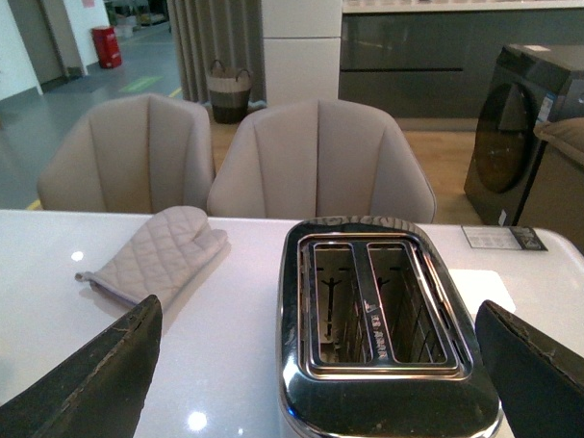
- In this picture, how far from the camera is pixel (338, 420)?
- About 9.0 inches.
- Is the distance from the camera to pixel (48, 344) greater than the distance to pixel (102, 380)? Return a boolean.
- True
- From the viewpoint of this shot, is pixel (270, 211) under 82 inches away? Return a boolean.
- True
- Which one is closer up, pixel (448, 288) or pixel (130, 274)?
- Pixel (448, 288).
